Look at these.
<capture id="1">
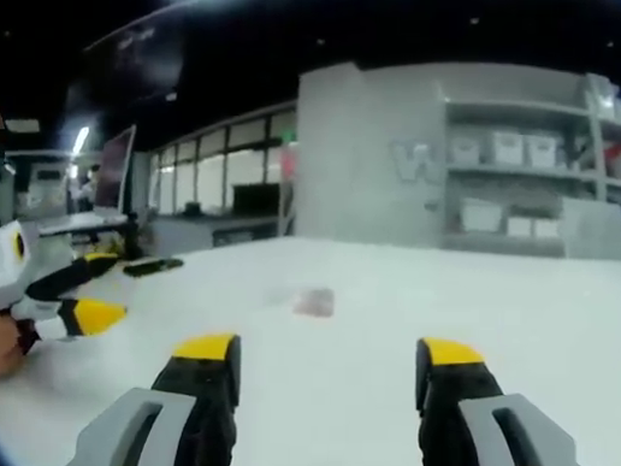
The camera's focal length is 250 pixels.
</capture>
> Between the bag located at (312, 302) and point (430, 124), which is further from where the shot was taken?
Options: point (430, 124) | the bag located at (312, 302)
point (430, 124)
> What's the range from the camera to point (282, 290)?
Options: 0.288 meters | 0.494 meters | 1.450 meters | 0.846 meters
0.494 meters
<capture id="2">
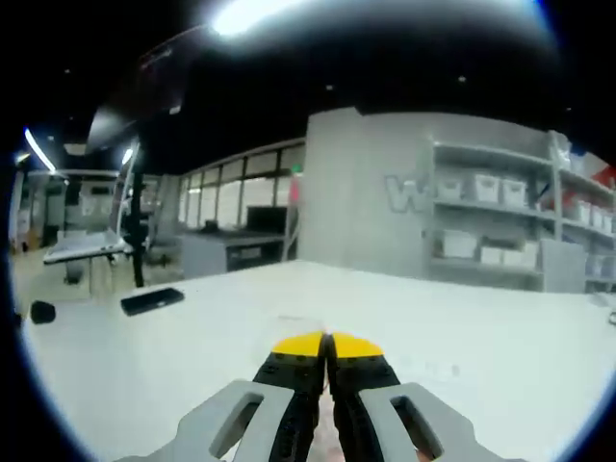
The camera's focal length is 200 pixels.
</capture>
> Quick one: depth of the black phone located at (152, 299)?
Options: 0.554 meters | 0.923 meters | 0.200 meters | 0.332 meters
0.332 meters
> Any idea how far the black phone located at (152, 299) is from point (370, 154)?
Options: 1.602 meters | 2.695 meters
2.695 meters
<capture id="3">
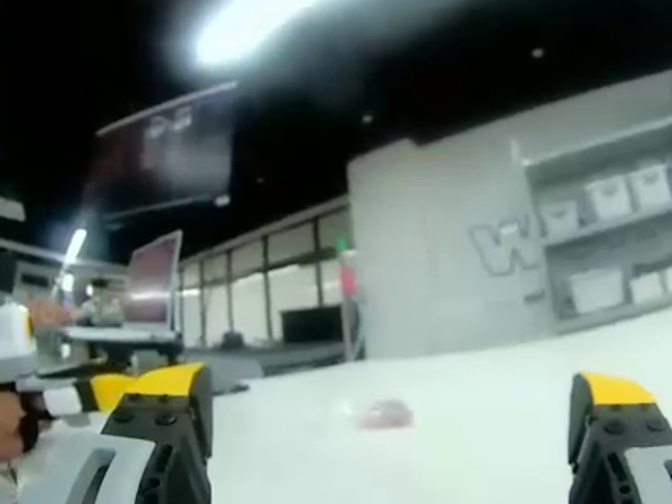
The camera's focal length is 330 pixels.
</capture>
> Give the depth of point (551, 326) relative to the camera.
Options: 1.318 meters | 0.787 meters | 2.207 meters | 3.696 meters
2.207 meters
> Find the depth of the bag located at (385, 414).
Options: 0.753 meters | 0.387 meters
0.387 meters
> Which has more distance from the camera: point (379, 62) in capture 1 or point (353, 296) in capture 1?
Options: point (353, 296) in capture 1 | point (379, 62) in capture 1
point (379, 62) in capture 1
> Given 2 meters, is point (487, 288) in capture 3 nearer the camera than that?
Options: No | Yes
No
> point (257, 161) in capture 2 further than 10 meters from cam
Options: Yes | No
No
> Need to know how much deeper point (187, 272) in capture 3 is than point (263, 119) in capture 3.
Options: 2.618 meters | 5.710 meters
2.618 meters
